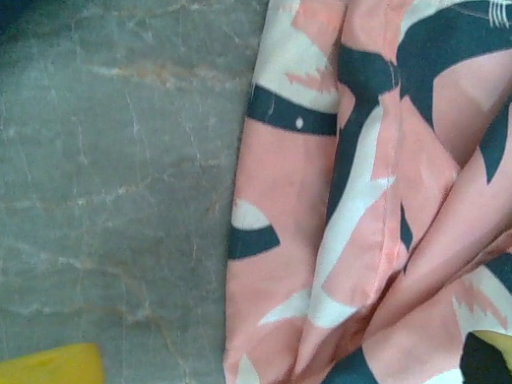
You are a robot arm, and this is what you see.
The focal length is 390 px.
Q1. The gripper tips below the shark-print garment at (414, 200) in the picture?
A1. yes

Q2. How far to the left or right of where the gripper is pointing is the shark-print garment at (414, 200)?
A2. right 5.9cm

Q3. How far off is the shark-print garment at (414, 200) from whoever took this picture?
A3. around 17.0cm

